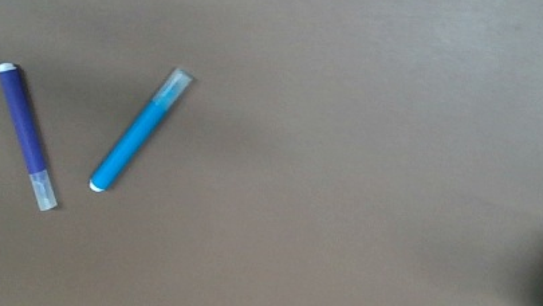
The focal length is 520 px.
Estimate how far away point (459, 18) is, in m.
0.415
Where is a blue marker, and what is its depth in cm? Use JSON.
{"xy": [178, 81], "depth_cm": 43.5}
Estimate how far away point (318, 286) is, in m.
0.480
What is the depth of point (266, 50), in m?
0.430
